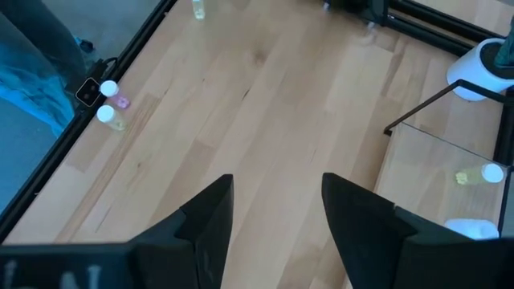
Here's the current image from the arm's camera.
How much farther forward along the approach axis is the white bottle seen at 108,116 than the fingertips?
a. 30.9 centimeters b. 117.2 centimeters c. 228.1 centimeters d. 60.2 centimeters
a
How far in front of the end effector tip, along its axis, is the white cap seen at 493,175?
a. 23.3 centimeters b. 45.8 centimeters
a
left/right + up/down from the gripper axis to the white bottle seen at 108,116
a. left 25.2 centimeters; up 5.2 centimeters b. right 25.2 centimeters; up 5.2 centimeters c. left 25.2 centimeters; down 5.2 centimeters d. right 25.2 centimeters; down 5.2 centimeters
c
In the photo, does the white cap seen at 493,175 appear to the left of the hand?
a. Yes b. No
b
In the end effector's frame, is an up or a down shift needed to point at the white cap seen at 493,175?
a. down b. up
a
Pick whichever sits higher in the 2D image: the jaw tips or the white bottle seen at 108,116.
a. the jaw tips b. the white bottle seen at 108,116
b
